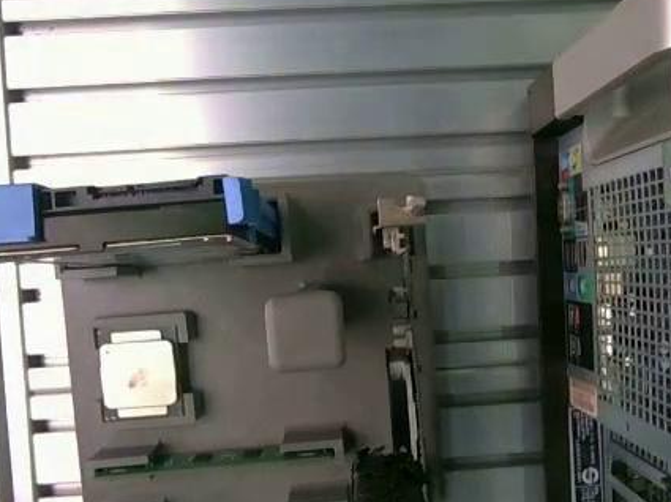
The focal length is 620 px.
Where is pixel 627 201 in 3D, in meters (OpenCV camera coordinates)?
(0.134, -0.023, 0.281)

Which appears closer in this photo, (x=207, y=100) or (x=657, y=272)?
(x=657, y=272)

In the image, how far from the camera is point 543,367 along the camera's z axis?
0.362 metres

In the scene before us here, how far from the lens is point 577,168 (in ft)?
1.107

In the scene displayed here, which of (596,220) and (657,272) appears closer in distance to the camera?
(657,272)

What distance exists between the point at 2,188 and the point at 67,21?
20.9cm

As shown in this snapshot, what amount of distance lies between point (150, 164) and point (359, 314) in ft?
0.508

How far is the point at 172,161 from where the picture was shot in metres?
0.382

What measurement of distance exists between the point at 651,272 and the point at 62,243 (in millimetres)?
237

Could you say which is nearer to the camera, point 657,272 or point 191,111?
point 657,272

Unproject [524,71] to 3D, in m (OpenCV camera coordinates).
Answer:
(0.116, -0.109, 0.381)

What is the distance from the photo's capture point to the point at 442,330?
14.89 inches

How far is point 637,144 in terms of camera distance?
268mm

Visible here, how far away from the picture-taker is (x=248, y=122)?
0.382 metres

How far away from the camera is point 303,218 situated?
37.4 cm

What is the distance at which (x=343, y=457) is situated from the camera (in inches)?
13.61

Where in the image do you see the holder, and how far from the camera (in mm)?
[236, 414], 370 mm

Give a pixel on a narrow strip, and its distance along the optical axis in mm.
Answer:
(404, 351), 303 mm

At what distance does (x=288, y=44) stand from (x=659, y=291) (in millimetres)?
251
